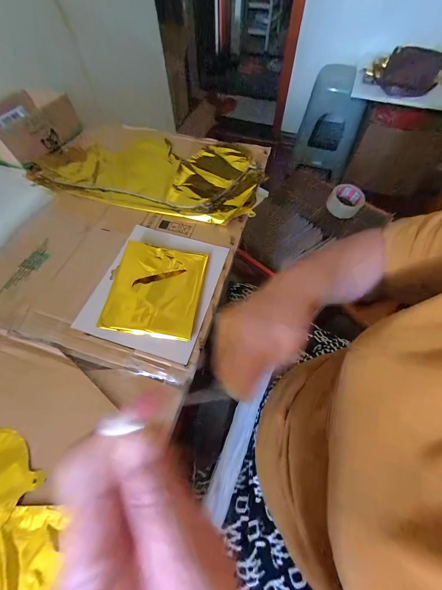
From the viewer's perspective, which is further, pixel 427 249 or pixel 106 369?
pixel 106 369

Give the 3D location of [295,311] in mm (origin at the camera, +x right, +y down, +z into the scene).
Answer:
(72, 16, 225)

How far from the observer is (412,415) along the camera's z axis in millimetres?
160

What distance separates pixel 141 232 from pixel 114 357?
0.204 meters

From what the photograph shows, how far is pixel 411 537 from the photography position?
0.129 meters

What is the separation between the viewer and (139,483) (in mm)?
99

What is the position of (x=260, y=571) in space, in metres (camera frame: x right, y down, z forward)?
(0.054, 0.377, 0.319)

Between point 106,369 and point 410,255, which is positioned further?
point 106,369

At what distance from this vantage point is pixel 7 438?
9.94 inches

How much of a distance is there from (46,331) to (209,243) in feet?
0.870

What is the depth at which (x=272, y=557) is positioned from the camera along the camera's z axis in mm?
319

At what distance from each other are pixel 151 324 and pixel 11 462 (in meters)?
0.194

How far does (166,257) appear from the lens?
0.356 meters

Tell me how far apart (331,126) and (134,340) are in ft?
6.932

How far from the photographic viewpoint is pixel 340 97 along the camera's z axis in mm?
1443

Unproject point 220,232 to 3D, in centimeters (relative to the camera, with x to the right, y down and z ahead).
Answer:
(0.0, -10.8, 40.1)

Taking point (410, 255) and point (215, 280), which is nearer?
point (410, 255)

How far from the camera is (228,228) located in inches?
15.87

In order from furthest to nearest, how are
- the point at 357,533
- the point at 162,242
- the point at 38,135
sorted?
1. the point at 38,135
2. the point at 162,242
3. the point at 357,533

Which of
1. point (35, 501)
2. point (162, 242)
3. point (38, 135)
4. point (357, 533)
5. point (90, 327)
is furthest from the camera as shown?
point (38, 135)

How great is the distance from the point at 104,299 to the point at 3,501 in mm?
225

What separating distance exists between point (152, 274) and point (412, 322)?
297 millimetres

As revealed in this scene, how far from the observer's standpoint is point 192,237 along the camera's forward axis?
390mm
